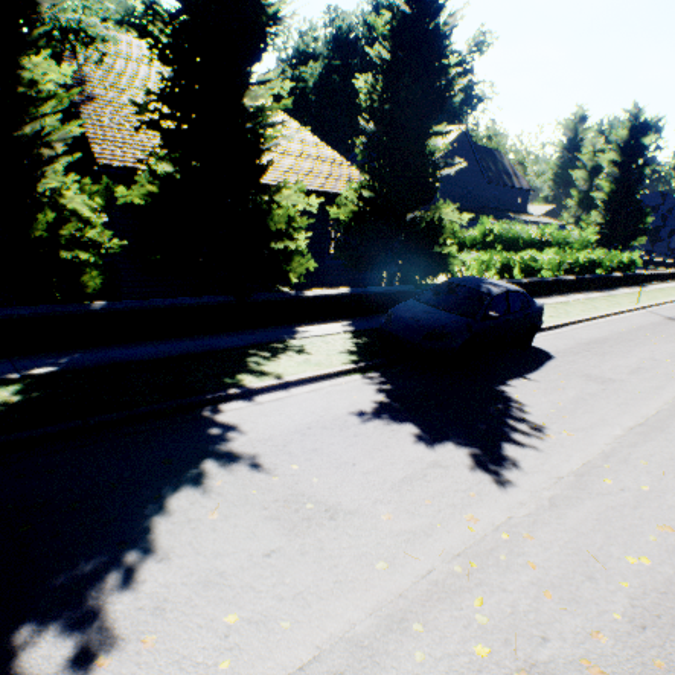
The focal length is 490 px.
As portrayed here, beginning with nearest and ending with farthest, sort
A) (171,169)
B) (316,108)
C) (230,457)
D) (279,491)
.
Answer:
1. (279,491)
2. (230,457)
3. (171,169)
4. (316,108)

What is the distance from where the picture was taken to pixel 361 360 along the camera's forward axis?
9862 millimetres

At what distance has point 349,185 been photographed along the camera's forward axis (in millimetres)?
17072

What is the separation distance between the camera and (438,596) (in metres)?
4.00

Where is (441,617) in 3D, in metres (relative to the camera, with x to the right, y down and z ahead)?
(0.83, 2.23, 3.79)

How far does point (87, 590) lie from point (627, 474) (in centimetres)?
626

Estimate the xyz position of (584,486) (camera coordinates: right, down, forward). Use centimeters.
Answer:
(309, 186, 586)

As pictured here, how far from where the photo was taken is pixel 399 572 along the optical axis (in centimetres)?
426

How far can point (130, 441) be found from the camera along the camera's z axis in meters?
6.26

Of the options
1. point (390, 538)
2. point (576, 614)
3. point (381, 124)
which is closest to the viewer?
point (576, 614)

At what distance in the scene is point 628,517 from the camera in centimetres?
528

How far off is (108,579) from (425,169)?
14.3 meters

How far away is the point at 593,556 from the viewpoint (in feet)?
15.0

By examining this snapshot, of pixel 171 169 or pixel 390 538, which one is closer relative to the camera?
pixel 390 538

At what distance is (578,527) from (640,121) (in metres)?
58.8

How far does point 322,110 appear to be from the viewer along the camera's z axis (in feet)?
182

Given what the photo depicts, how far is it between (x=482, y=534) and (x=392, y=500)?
1.01 m

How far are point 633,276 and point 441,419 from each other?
27669mm

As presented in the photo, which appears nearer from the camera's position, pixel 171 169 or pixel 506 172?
pixel 171 169

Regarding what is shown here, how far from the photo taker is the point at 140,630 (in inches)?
140

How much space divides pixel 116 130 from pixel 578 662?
1482cm

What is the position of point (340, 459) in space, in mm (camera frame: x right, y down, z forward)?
(56, 1542, 6130)

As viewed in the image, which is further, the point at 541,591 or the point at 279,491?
the point at 279,491
